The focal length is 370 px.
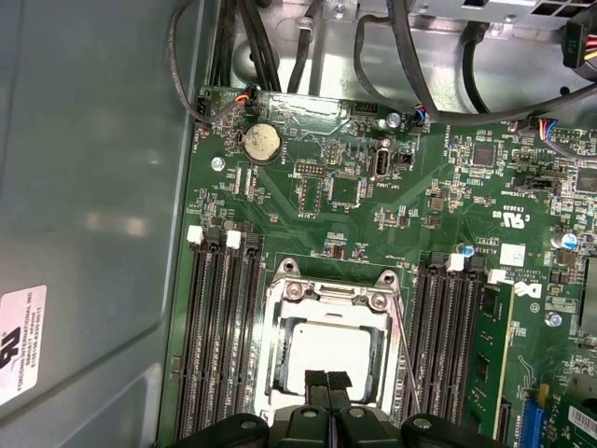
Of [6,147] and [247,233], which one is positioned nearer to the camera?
[6,147]

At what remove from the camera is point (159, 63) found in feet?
0.539

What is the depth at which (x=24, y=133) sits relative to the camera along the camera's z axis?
0.305 feet

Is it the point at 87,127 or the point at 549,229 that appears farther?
the point at 549,229

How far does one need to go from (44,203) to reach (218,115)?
108mm

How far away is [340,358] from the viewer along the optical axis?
0.197 meters

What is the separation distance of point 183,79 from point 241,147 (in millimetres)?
45

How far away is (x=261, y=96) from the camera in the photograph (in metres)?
0.208

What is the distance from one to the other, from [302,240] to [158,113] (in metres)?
0.097

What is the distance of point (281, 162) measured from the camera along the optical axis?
20.7 cm

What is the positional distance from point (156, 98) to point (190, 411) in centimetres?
16.6

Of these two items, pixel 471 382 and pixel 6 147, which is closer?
pixel 6 147

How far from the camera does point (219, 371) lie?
0.205 metres

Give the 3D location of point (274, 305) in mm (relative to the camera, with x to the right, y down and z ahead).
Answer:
(-13, 42, 205)

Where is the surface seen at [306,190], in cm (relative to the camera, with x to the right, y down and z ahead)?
(0.4, -2.1, 20.7)

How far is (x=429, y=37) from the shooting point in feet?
0.716

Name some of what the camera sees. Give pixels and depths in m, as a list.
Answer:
- grey case wall (94, 188): 0.126 m

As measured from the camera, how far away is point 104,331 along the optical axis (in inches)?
5.65
